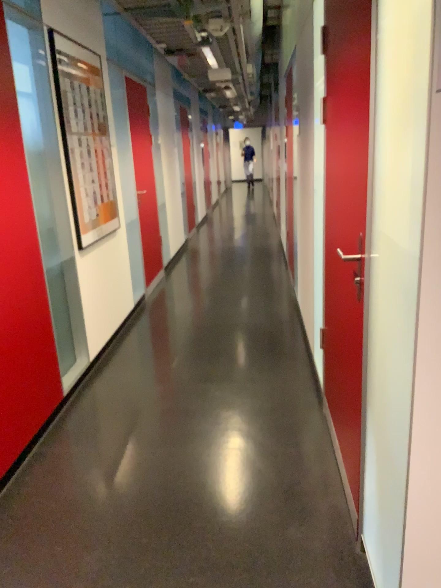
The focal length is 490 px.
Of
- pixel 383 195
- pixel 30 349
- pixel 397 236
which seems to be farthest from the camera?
pixel 30 349

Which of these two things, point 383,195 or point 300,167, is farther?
point 300,167

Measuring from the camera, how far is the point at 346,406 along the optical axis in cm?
222

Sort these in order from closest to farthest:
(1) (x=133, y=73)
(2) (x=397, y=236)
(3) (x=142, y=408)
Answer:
1. (2) (x=397, y=236)
2. (3) (x=142, y=408)
3. (1) (x=133, y=73)

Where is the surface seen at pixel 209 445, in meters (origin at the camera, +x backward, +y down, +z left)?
(-2.46, 0.79, 0.05)

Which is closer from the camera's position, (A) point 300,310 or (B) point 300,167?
(B) point 300,167

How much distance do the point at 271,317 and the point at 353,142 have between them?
2.61m

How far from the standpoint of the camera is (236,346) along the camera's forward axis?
3697 millimetres

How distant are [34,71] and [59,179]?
0.61 m

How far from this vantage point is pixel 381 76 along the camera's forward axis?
1264 mm

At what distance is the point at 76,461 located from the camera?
239 cm

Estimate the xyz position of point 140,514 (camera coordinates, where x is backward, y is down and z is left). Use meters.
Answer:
(-2.02, 0.93, 0.32)

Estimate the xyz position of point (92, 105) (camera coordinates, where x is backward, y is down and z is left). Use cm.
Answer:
(-344, -127, 89)

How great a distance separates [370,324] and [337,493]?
94 cm

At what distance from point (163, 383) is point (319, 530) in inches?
59.8

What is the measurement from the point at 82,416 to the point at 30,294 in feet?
2.65

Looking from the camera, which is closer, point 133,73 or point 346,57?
point 346,57

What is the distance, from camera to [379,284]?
1381 mm

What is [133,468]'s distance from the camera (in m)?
2.31

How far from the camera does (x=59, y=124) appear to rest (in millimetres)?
2992

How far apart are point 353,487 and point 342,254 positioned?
990 millimetres

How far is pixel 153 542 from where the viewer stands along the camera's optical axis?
73.7 inches

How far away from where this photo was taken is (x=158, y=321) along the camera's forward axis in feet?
14.2
